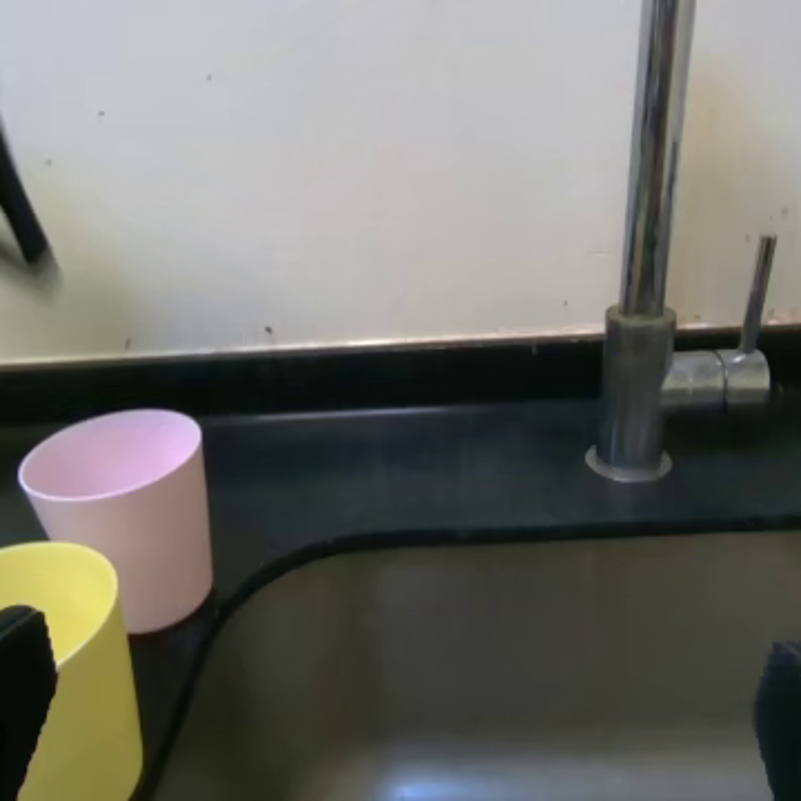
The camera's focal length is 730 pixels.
Input: To get the faucet at [653, 245] over to the yellow cup at [92, 708], would it have to move closer to the camera or farther from the camera?
Output: closer
Input: To get the faucet at [653, 245] onto the yellow cup at [92, 708], is the required image direction down or up?
Output: down
Input: Should the gripper translate right or left in the image frame to decrease separation from the yellow cup at [92, 708]?
Output: left
Input: What direction should the gripper shift laterally to get farther from the faucet at [653, 245]?
Output: left
Input: What's the sideways direction that gets the gripper clear of the pink cup at [119, 535]?
Output: right
Input: From the faucet at [653, 245], which vertical direction in the image leads to the pink cup at [119, 535]? Say up or down.
Output: down
